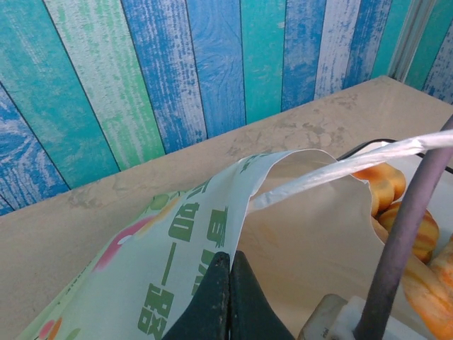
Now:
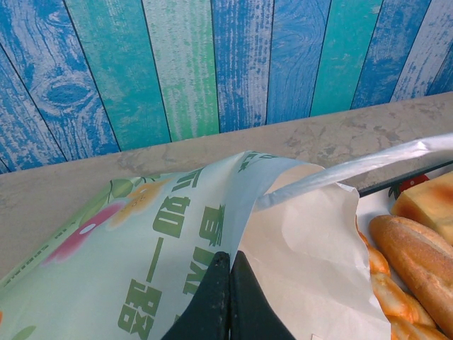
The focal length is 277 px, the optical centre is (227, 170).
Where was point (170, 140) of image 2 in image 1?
[119, 170]
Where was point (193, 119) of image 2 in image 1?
[137, 146]
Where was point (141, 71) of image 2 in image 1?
[76, 110]
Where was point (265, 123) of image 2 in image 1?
[207, 137]
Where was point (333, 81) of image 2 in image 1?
[259, 90]
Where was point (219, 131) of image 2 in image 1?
[165, 152]
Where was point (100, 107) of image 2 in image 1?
[41, 151]
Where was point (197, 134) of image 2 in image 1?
[144, 159]
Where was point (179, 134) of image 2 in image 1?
[126, 162]
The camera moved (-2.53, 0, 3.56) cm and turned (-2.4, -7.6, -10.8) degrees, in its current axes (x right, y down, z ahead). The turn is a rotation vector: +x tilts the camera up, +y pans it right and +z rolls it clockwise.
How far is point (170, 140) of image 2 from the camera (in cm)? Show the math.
Match in image 1: (119, 170)
Lens distortion: small
Without the rotation = (119, 170) rotated by (2.4, 7.6, 10.8) degrees = (162, 143)
Shift in x = 162 - 170 = -8 px, too small to triangulate
Depth by eye: about 52.5 cm
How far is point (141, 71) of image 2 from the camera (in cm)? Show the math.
Match in image 1: (76, 110)
Lens distortion: small
Without the rotation = (76, 110) rotated by (2.4, 7.6, 10.8) degrees = (133, 79)
Shift in x = 133 - 141 = -8 px, too small to triangulate
Depth by eye: about 42.9 cm
